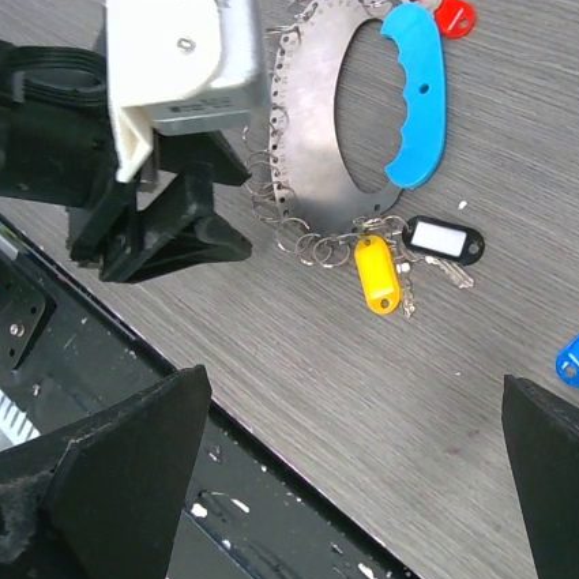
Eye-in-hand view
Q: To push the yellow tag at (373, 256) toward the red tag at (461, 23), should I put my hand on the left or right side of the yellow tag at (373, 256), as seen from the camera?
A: left
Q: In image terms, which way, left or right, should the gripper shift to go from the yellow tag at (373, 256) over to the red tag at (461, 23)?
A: right
